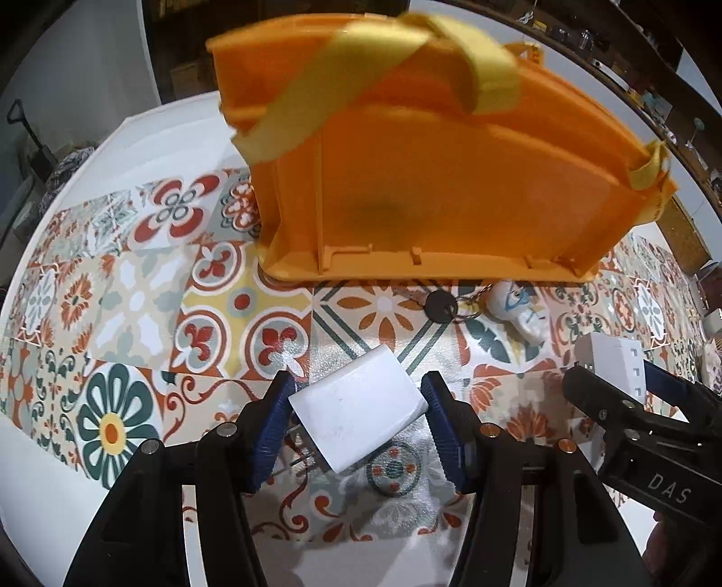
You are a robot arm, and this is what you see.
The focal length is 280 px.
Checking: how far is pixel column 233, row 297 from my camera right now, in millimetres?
Depth: 170 millimetres.
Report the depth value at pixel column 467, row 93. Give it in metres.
Somewhere near 0.065 metres.
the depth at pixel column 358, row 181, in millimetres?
Maybe 116 millimetres.
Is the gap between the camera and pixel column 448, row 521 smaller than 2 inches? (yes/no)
no
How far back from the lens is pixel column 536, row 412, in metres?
Roughly 0.150 metres from the viewpoint.
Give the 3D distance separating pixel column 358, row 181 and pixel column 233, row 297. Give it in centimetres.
About 11.0 centimetres.
